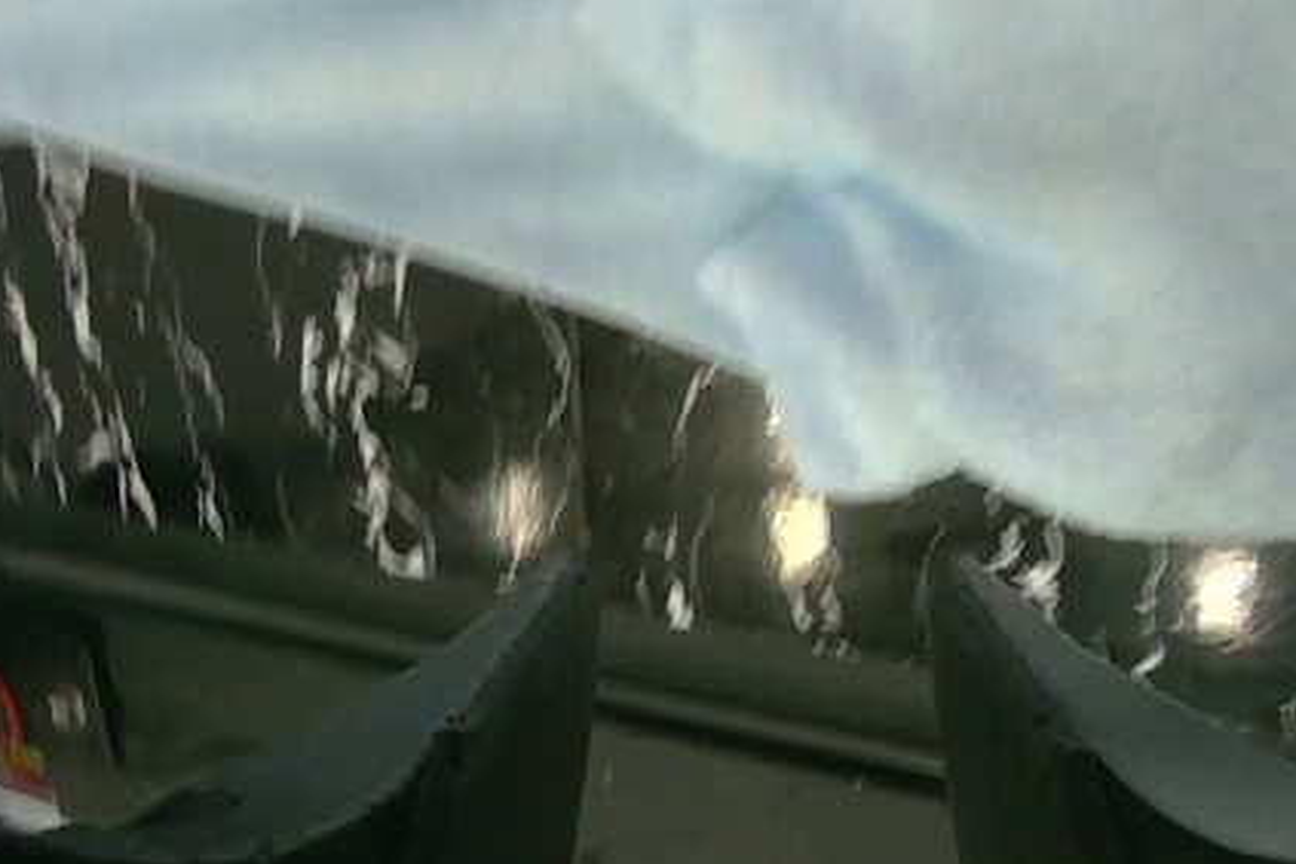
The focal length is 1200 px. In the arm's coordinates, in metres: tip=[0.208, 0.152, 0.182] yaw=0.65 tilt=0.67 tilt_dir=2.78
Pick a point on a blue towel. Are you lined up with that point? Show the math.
Blue towel: at (1168, 124)
Going straight down, the gripper lands at: (1003, 334)
Offset right in the image ≈ 0.032 m
Offset up in the image ≈ 0.046 m
Image right, in the arm's axes = (cos(yaw), sin(yaw)) = (cos(0.65), sin(0.65)) = (0.796, 0.605)
Image up, in the arm's axes = (-sin(yaw), cos(yaw)) = (-0.605, 0.796)
Move = offset right × image right + offset up × image up = 0.032 × (0.796, 0.605) + 0.046 × (-0.605, 0.796) = (-0.002, 0.056) m
Target = tip + move = (0.208, 0.152) + (-0.002, 0.056) = (0.206, 0.208) m
Distance to move = √((-0.002)² + 0.056²) = 0.056 m
Lined up (within 0.02 m)? 0.056 ≥ 0.02, so no
